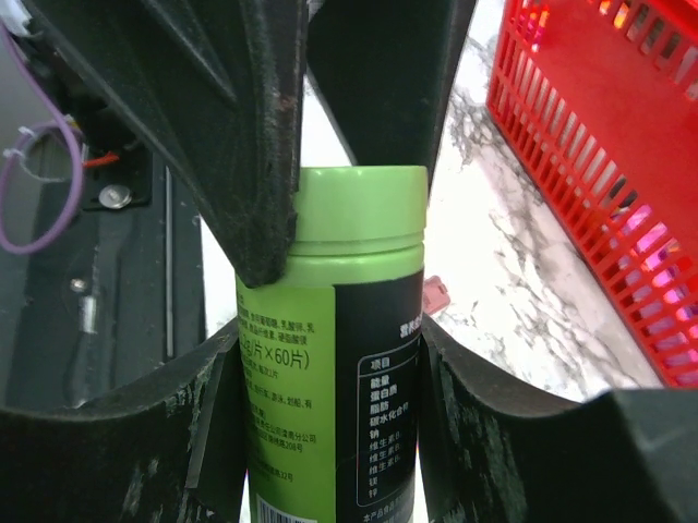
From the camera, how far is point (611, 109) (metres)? 0.324m
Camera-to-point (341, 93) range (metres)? 0.129m
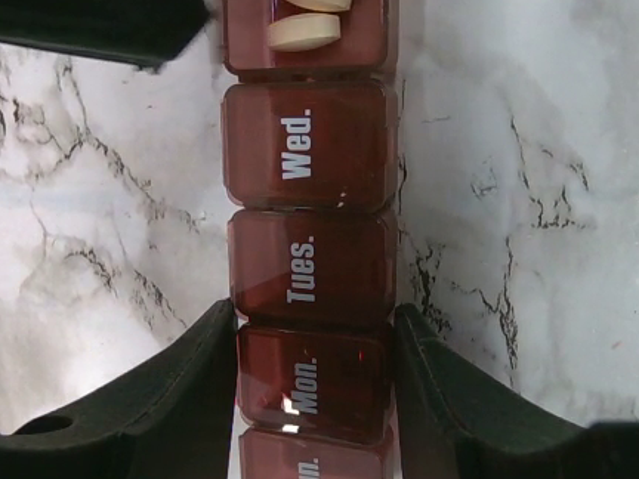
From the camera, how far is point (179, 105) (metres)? 0.163m
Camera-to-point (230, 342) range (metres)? 0.133m
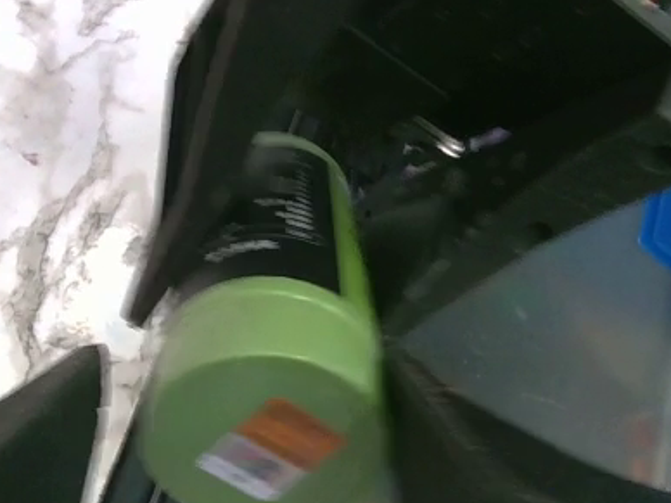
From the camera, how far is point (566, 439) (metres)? 0.588m
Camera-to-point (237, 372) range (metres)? 0.121m
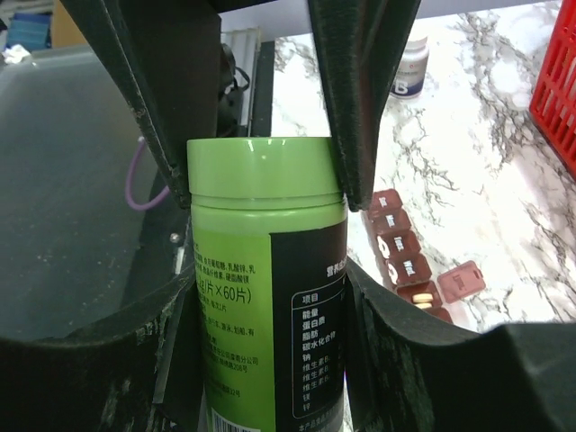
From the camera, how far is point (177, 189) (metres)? 0.112m
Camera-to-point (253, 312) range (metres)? 0.096m
